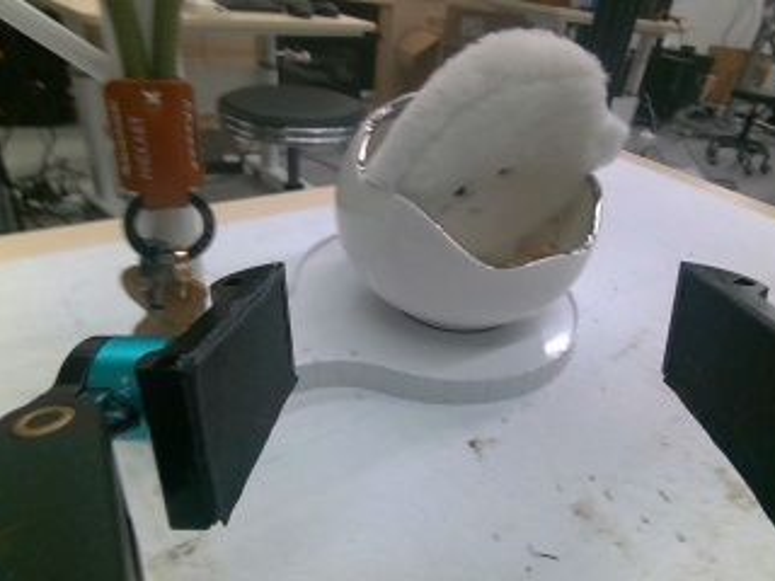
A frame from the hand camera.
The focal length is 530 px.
Input: If a tool sweeps the orange tag at pixel (x=148, y=105) leftward in the camera image, does the orange tag at pixel (x=148, y=105) get closer to the plush?
Output: No
Input: So that the arms' paths don't cross, which object should the right-hand arm in the image handle, the plush or the orange tag at pixel (x=148, y=105)?
Output: The plush
